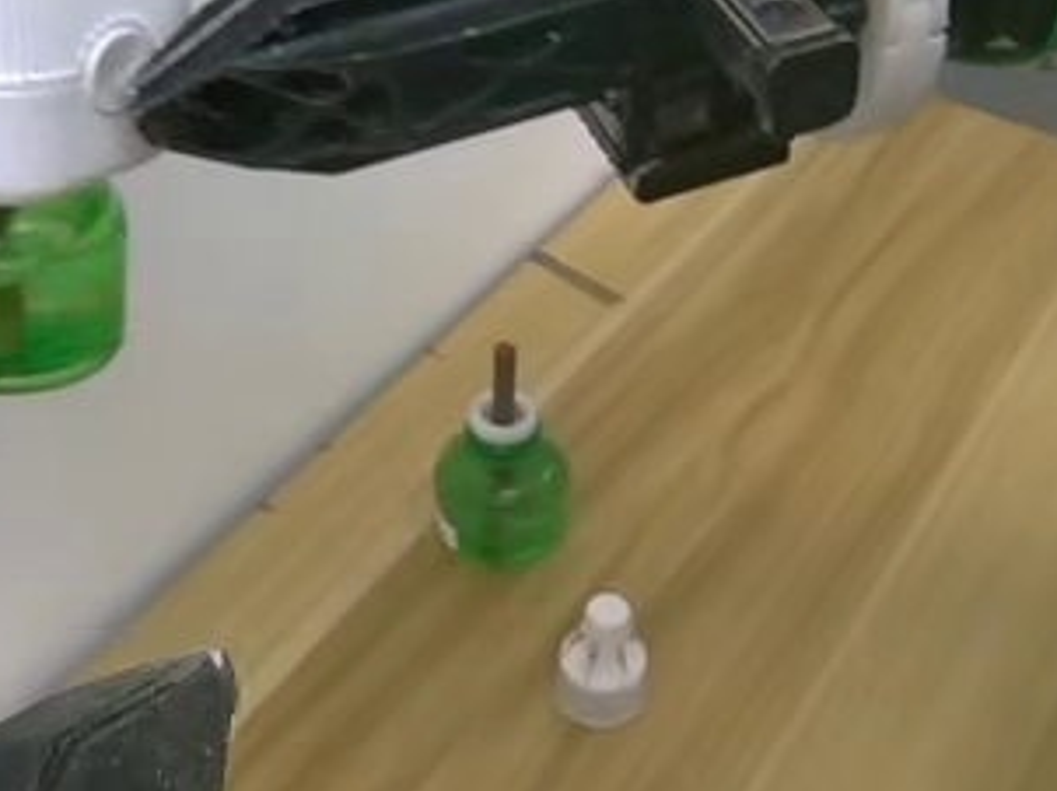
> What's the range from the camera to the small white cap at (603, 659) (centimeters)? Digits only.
38.7
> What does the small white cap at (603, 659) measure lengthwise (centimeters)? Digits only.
3.8
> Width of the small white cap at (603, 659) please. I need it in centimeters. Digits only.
2.4
